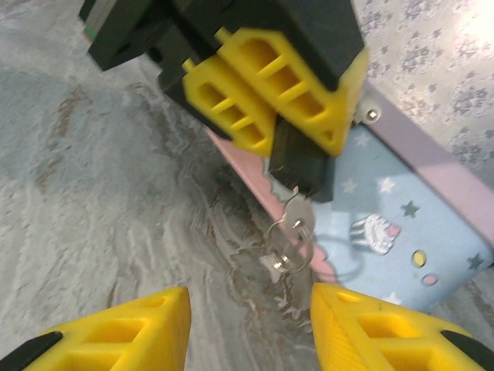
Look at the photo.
Relative to where the jaws point in the wrist view, the key is 1.2 cm up.
The sideways and vertical offset from the gripper's axis to the padlock is 1.8 cm to the right and 3.3 cm up.
In the pointing direction, the distance still to close between the jaws and the key is 3.1 cm.
